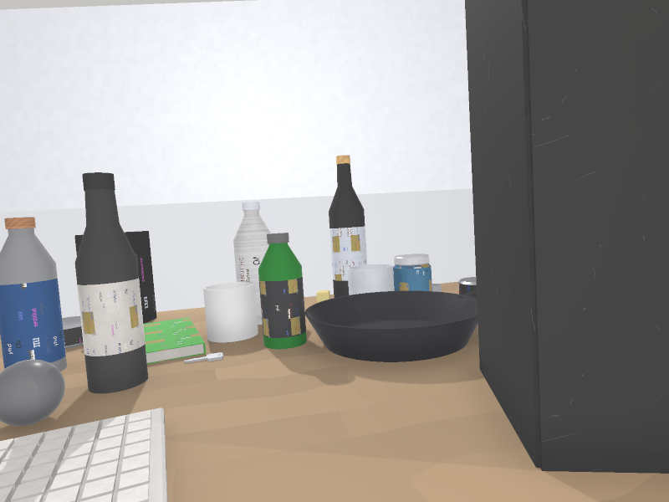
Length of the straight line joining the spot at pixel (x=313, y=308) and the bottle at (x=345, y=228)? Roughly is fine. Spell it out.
two hundred ninety-nine millimetres
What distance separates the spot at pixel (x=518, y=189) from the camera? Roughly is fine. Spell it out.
two hundred seventy-six millimetres
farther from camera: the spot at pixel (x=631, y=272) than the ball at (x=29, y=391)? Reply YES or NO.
NO
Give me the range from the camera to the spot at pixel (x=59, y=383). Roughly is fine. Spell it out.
three hundred eighty-seven millimetres
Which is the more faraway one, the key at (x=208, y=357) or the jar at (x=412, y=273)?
the jar
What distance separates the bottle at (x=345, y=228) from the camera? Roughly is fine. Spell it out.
eight hundred seventy-seven millimetres
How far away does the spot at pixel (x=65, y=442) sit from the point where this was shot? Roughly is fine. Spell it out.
three hundred ten millimetres
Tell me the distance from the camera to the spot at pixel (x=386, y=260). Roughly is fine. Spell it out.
one thousand three hundred three millimetres
